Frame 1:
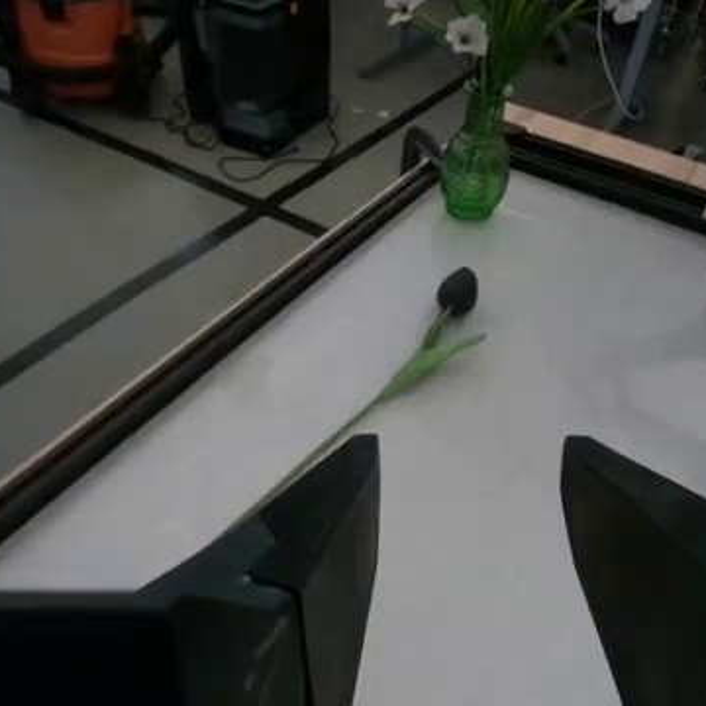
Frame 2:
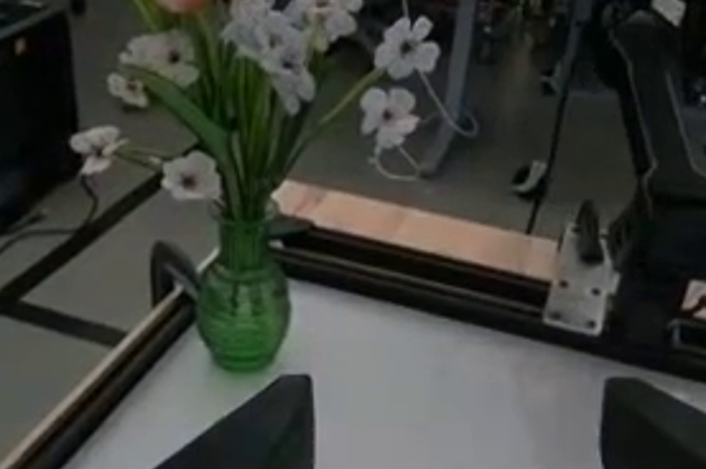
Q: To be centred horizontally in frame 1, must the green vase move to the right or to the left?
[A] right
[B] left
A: B
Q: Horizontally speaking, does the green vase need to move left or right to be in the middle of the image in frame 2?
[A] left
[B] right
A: B
